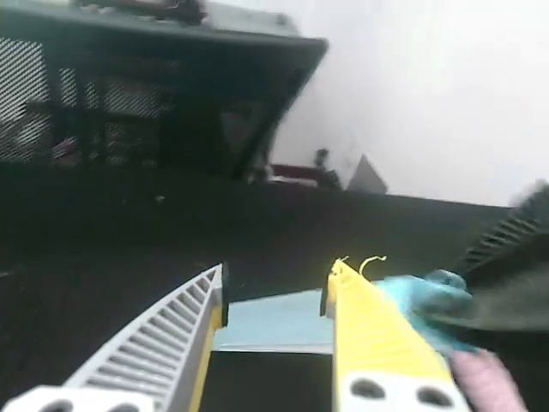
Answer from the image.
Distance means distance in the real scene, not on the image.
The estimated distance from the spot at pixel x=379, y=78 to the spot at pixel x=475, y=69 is 360 mm.
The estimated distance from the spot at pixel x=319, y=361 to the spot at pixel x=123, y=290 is 197 mm.
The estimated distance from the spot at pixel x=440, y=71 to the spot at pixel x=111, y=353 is 1143 mm.
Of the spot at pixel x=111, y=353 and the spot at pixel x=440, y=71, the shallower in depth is the spot at pixel x=111, y=353.
